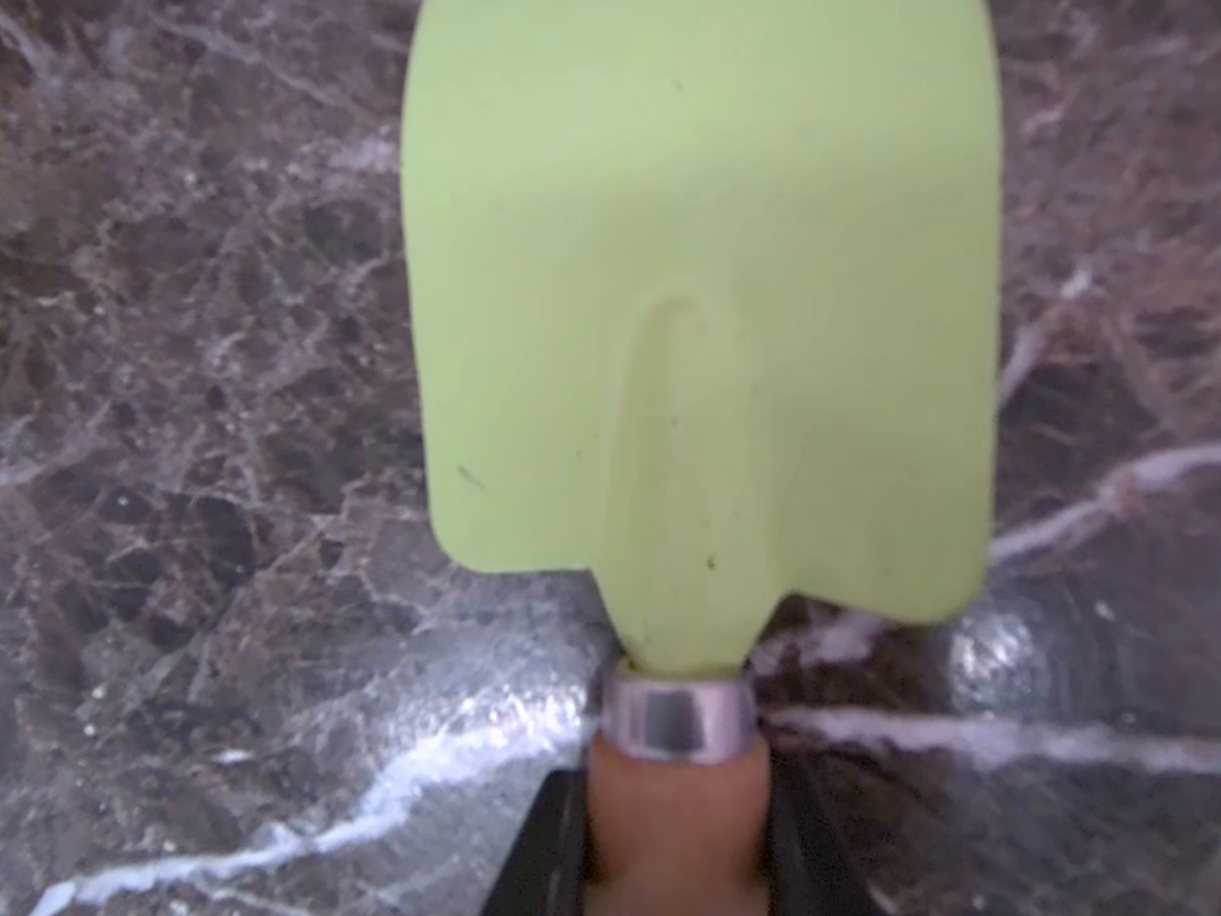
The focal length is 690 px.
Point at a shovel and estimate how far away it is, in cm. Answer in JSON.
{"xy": [703, 75], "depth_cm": 7.9}
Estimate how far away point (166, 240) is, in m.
0.100
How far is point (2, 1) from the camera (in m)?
0.099
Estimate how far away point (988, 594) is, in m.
0.090
